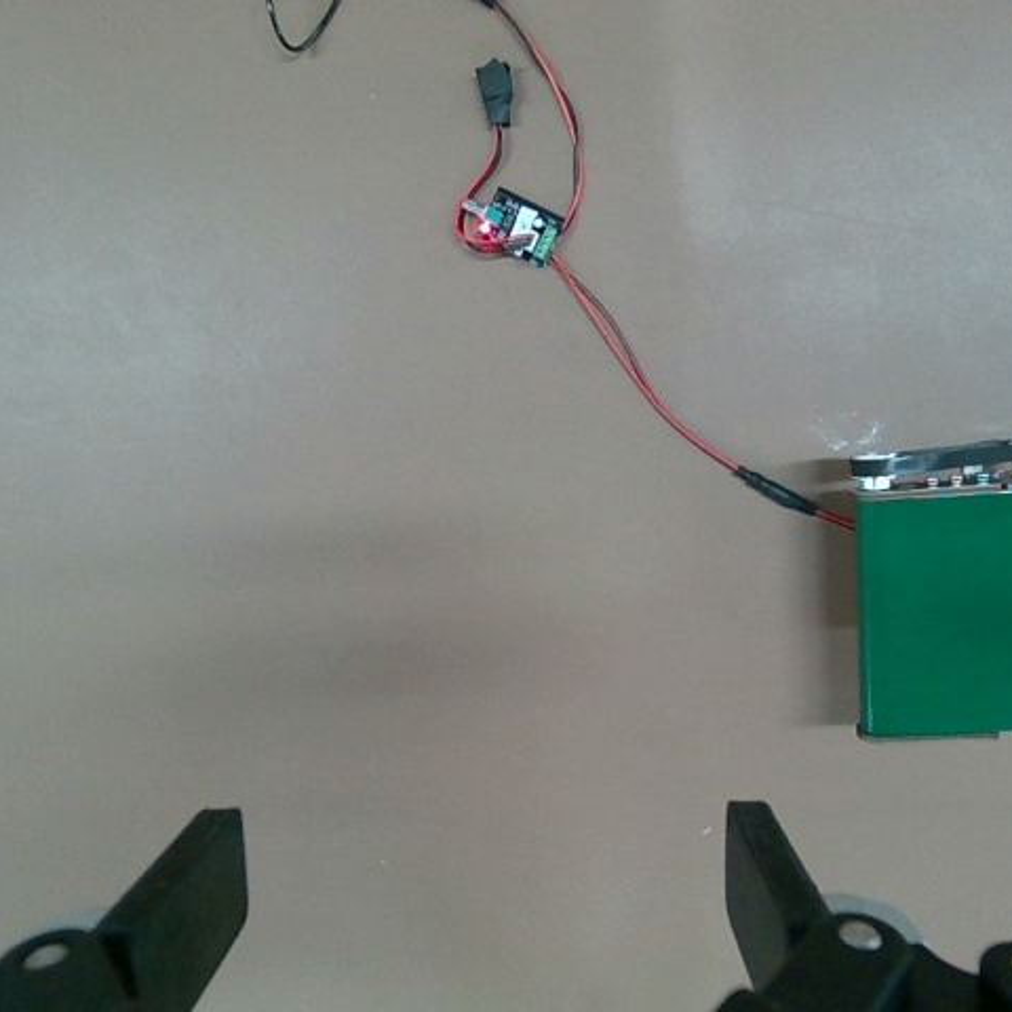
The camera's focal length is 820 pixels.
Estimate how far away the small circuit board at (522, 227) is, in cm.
53.6
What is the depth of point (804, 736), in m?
0.58
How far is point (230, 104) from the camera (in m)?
0.54
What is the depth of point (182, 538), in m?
0.60
